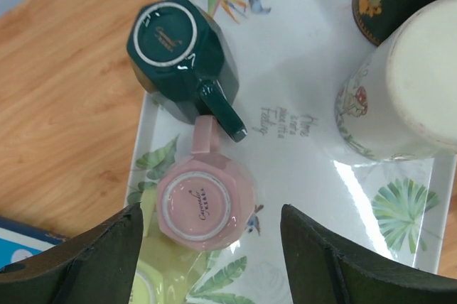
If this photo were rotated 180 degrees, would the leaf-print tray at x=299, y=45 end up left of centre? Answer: Yes.
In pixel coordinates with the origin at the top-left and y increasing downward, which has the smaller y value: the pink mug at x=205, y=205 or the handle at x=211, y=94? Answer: The handle.
